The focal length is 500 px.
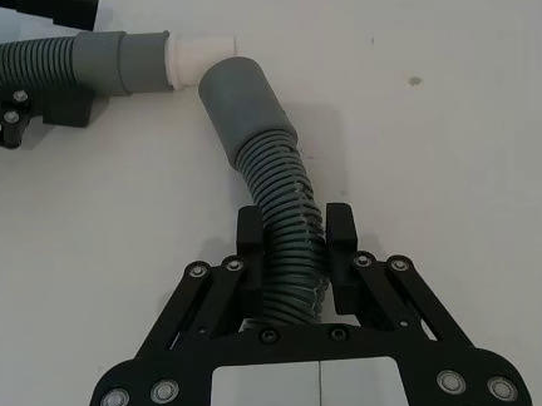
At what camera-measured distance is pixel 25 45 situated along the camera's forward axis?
175 mm

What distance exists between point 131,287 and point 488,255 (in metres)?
0.12

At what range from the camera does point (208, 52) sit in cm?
18.1

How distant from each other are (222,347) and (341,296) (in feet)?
0.16

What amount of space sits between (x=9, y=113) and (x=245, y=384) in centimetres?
11.7

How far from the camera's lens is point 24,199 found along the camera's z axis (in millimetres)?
176

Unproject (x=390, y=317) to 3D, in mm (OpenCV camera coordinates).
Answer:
(31, 30, 131)

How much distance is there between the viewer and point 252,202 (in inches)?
6.76

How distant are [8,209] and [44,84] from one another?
4.7 centimetres

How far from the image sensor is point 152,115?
0.612 ft

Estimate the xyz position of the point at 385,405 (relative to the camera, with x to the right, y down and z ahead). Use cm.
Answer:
(2.3, 4.0, 9.9)

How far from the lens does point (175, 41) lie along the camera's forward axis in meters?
0.18

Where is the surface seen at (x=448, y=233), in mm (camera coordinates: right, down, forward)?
(58, 10, 162)

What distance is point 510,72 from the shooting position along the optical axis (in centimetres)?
18.5

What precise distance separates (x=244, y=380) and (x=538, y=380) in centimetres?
9.1

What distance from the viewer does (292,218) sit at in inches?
6.40

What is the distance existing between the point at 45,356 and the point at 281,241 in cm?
8.1

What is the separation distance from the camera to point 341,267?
0.15 m
